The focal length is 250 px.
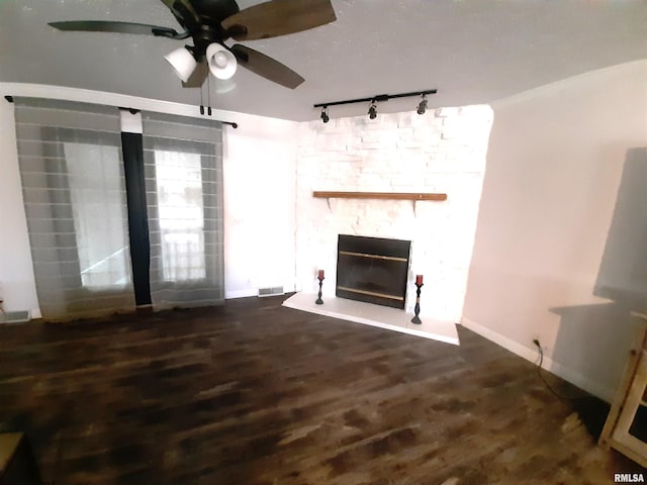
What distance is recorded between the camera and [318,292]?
3.40 m

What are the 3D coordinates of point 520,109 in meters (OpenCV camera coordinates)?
(1.76, -1.19, 2.27)

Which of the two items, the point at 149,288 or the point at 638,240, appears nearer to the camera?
the point at 638,240

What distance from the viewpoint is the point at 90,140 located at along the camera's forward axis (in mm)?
2518

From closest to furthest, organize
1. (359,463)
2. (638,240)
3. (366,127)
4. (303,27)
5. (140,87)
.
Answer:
(303,27)
(359,463)
(638,240)
(140,87)
(366,127)

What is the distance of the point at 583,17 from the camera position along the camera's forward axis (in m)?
1.30

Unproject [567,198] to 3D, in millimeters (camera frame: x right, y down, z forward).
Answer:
(1911, -344, 1978)

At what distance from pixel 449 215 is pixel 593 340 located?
1.50 m

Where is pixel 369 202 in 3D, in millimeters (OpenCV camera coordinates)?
(569, -494, 3125)

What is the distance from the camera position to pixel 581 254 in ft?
6.29

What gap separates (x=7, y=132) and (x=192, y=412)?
3106 millimetres

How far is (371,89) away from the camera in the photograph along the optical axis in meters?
2.24

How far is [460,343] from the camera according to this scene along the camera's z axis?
251 cm

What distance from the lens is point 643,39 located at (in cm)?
146

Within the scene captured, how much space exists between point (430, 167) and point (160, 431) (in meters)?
3.18

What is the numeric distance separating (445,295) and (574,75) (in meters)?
2.17

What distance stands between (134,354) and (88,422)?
0.71 metres

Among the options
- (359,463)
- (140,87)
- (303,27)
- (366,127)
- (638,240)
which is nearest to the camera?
(303,27)

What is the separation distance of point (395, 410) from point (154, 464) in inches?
56.2

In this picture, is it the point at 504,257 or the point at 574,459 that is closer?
the point at 574,459

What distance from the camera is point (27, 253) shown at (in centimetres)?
256

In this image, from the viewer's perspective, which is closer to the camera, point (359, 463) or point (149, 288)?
point (359, 463)

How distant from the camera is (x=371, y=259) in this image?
3.21 m
